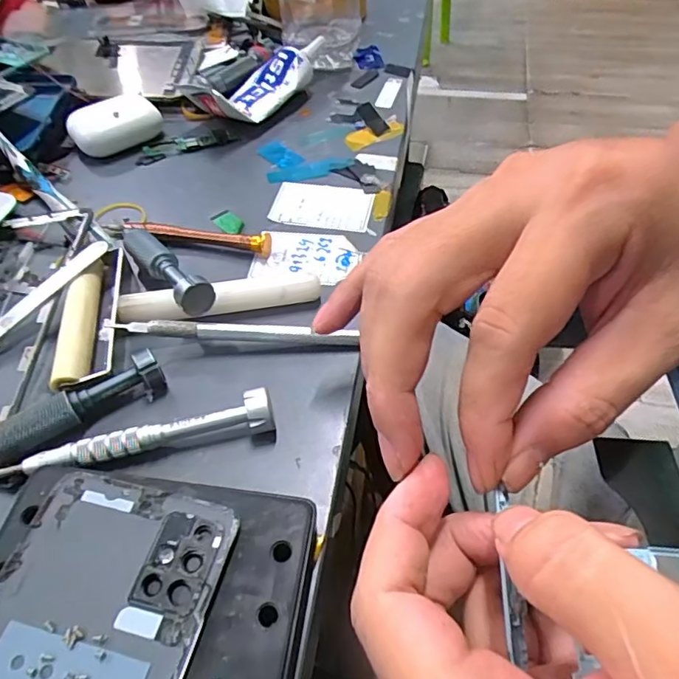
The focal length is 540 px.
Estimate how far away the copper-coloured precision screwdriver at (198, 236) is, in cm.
30.5
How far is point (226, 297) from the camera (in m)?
0.260
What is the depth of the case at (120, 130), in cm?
36.1
